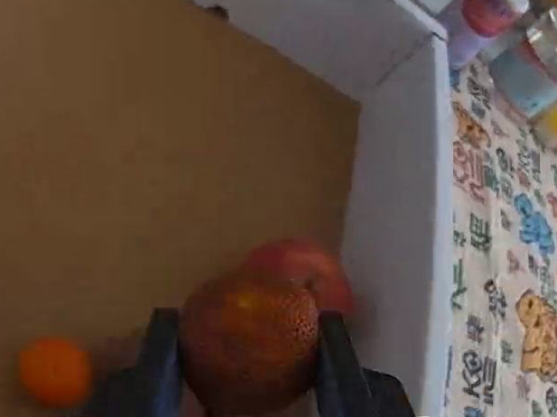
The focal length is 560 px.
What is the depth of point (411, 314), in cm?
26.6
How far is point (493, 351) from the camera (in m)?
0.415
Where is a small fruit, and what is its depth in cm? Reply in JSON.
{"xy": [58, 374], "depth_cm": 22.9}
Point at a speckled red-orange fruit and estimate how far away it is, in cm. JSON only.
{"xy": [248, 328], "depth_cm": 10.5}
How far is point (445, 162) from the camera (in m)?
0.322
